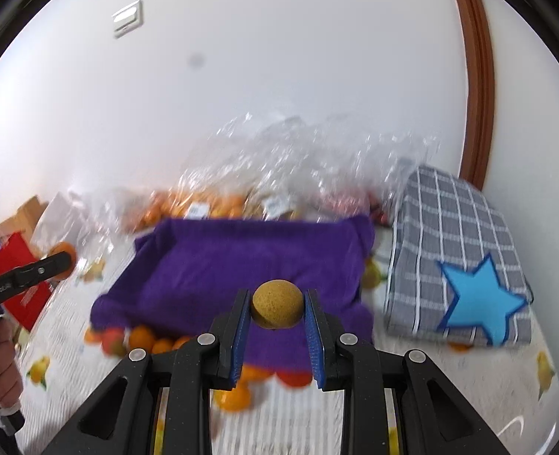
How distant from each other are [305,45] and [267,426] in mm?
585

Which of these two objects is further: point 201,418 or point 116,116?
point 116,116

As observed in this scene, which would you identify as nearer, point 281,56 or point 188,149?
point 281,56

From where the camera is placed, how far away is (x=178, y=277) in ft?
1.04

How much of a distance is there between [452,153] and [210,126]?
0.59 meters

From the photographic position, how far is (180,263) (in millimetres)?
343

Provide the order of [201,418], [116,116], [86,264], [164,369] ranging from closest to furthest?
1. [201,418]
2. [164,369]
3. [86,264]
4. [116,116]

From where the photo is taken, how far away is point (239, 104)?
42.7 cm

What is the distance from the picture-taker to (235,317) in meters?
0.09

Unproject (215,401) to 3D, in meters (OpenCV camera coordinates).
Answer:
(-0.063, 0.171, 0.173)

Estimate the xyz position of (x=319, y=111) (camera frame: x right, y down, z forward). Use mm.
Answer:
(82, -241, 429)

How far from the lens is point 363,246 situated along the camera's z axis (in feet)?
1.04

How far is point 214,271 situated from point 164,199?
0.27 meters

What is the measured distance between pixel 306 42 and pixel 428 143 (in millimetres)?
307

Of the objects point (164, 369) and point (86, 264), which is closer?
point (164, 369)

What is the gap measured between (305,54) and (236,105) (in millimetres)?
182

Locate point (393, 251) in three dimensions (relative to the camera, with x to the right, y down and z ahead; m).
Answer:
(0.159, 0.032, 0.290)

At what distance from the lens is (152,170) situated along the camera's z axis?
1.683ft

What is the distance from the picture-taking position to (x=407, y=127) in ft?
1.39

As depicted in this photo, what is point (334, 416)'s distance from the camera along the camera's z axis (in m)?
0.15

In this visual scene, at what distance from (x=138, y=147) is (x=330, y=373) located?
615 mm

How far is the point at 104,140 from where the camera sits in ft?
1.52

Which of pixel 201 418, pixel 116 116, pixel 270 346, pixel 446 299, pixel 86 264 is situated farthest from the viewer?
pixel 116 116
